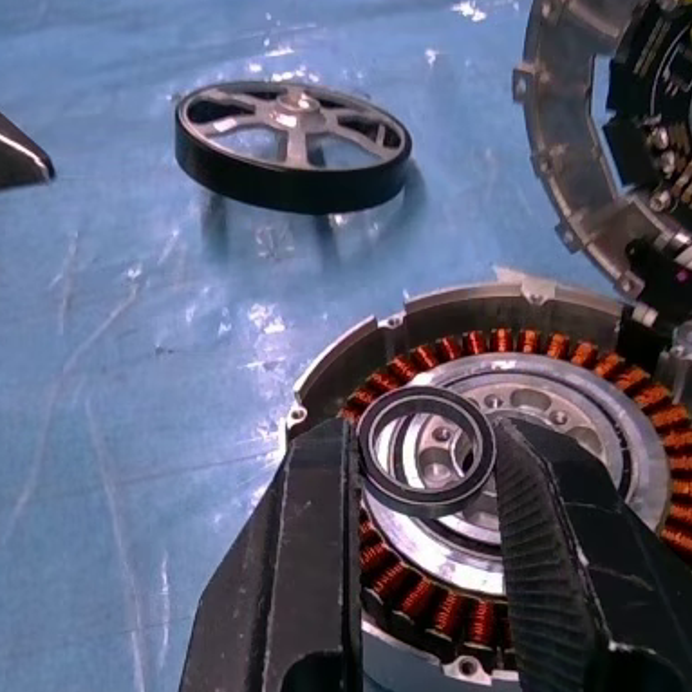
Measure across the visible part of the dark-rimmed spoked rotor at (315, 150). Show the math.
Actual size ~ 7.7 cm
Opposite edges: (177, 130), (405, 163)
Size in pixels = sqrt((405 - 177)**2 + (163 - 130)**2) = 230 px
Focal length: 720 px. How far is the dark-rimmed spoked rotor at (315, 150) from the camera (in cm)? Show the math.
Distance from the camera = focal length * actual size / size in pixels = 720 * 7.7 / 230 = 24.1 cm
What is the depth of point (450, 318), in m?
0.170
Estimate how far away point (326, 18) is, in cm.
38.1
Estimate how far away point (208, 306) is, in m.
0.230
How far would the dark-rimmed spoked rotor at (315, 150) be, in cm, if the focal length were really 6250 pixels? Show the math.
Distance from the camera = focal length * actual size / size in pixels = 6250 * 7.7 / 230 = 209.2 cm
